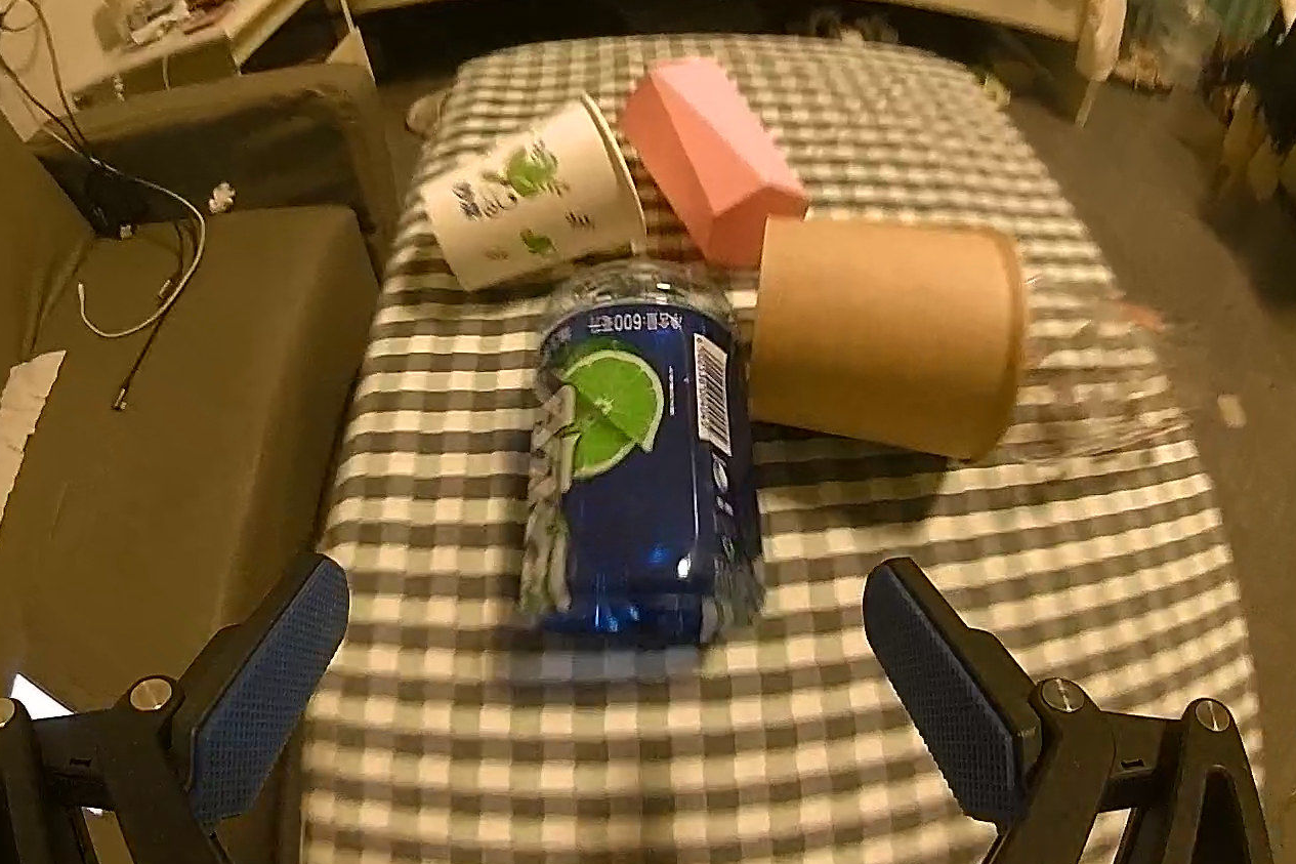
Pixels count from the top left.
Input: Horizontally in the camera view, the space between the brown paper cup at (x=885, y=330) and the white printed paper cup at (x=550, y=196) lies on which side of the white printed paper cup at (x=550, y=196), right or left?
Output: Right
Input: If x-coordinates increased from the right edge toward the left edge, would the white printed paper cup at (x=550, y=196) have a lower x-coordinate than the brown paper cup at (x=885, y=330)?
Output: No
